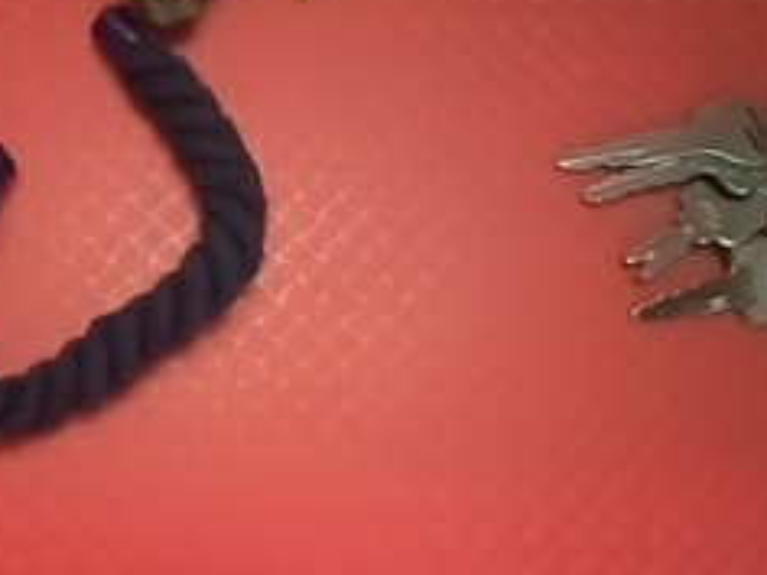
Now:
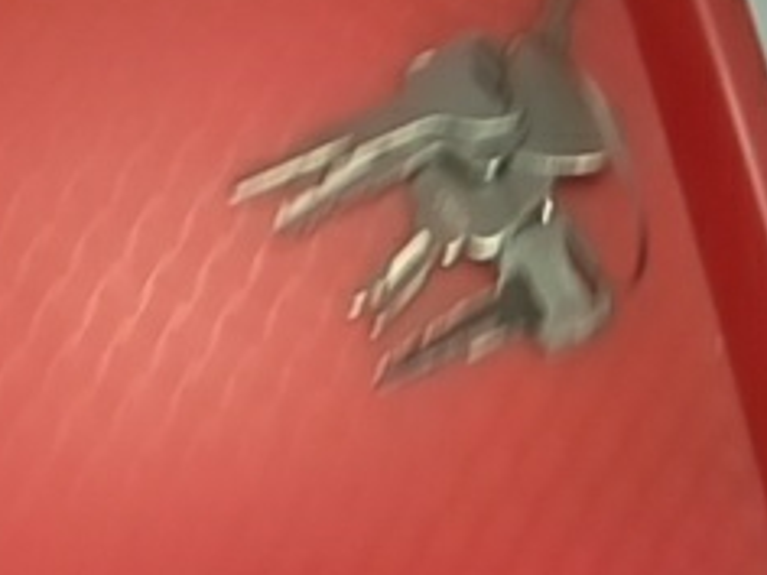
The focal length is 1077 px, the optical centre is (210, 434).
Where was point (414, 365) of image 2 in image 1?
[660, 311]
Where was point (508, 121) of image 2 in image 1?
[759, 165]
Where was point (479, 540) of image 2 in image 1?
[679, 444]
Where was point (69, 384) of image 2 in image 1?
[419, 265]
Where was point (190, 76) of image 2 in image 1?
[547, 74]
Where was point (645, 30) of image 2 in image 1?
out of view
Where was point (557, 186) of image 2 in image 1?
out of view
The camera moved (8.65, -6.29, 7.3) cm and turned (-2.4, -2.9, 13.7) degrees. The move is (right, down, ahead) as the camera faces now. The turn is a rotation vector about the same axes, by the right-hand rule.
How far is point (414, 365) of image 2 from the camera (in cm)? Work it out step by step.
In image 1: (660, 311)
Lens distortion: small
With the camera's turn undone = (660, 311) rotated by (2.4, 2.9, -13.7) degrees = (680, 149)
Parallax in x = 680 − 414 = 266 px
Pixels from centre = 680 − 210 = 470 px
Depth = (focal length × move right − pixels from centre × move ahead) ÷ parallax = (1077 × 8.65 − 470 × 7.3) ÷ 266 = (9316.05 − 3431) ÷ 266 = 5885.05 ÷ 266 = 22.1 cm
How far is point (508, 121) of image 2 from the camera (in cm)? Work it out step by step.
In image 1: (759, 165)
Lens distortion: too large to triangulate
Depth ≈ 21.3 cm
